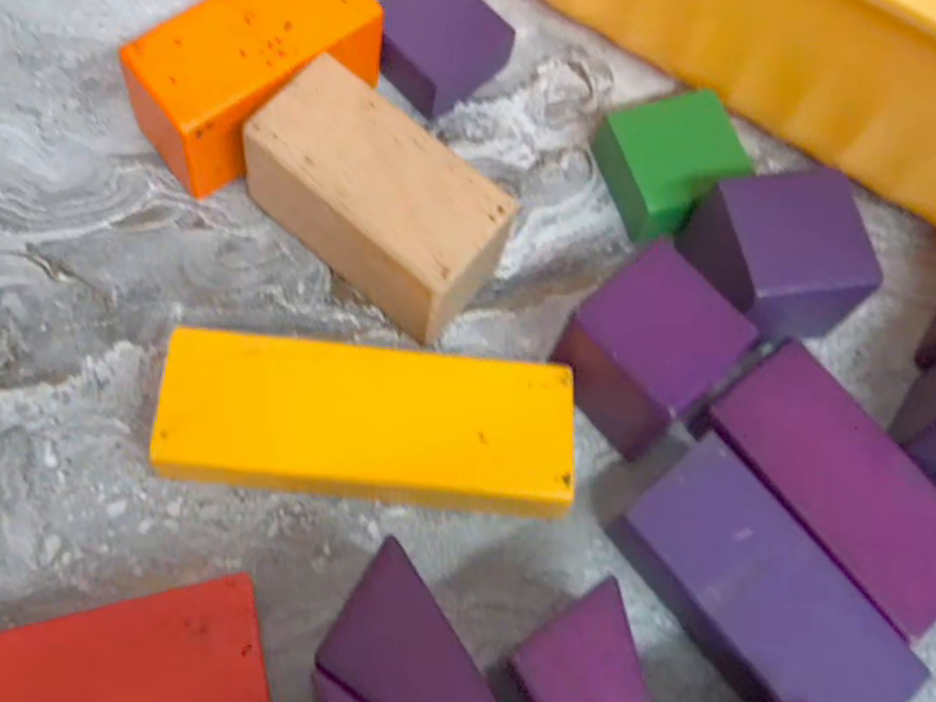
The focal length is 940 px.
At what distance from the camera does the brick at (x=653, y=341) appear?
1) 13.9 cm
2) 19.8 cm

2

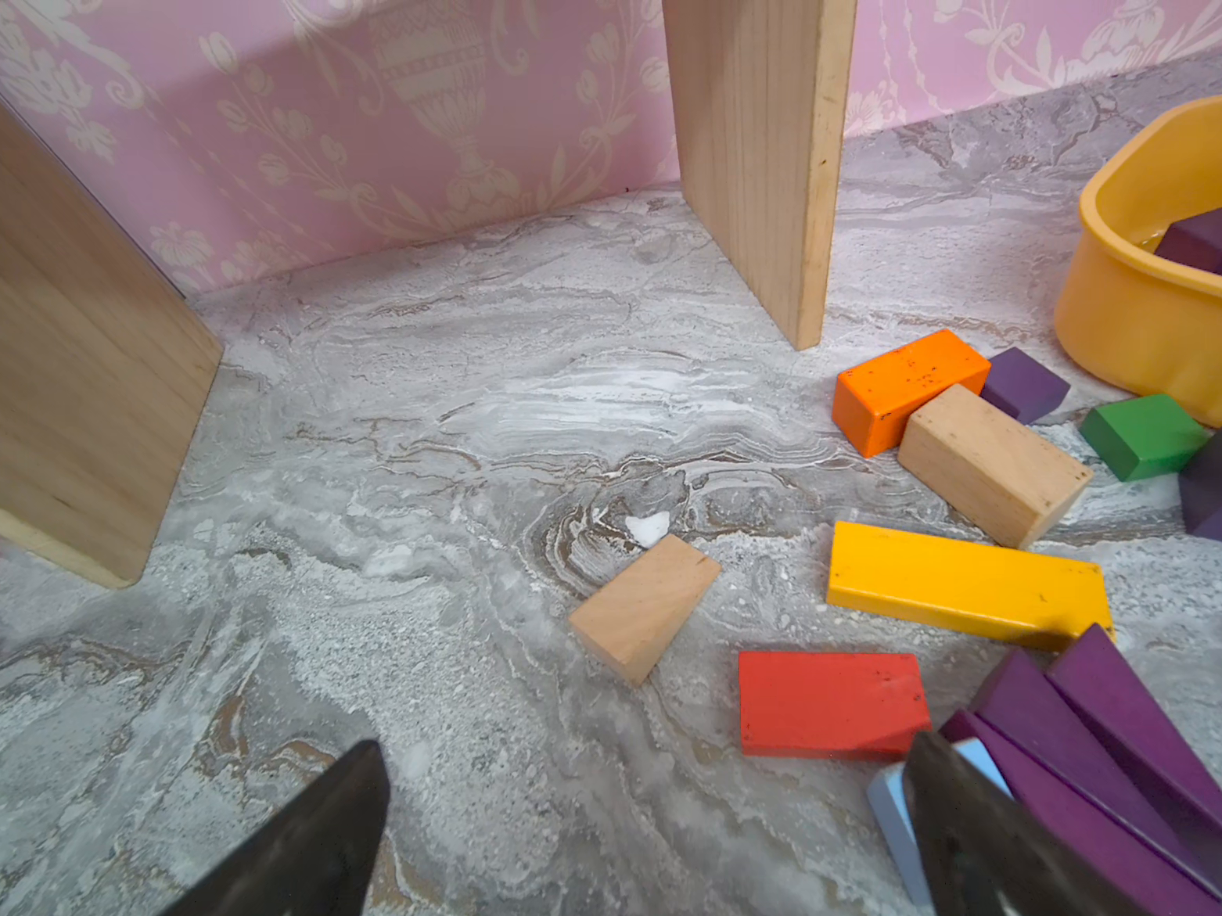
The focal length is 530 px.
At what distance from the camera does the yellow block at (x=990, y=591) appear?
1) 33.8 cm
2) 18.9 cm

2

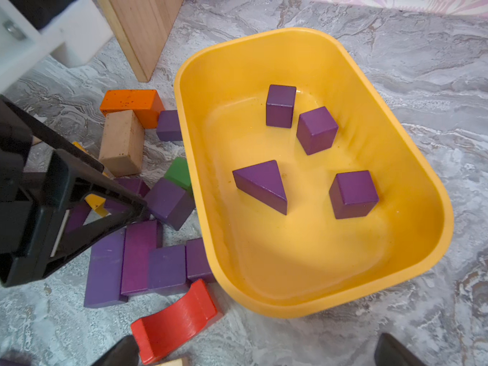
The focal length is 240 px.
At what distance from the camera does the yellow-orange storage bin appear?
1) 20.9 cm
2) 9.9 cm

1

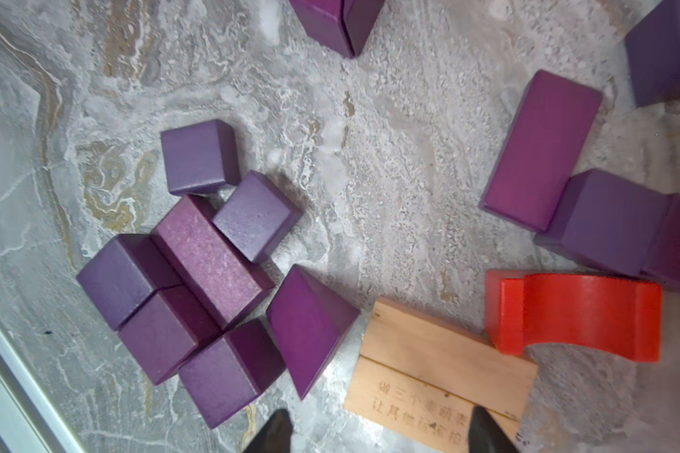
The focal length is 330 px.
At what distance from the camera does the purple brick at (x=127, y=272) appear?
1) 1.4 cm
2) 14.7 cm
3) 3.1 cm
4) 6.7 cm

2

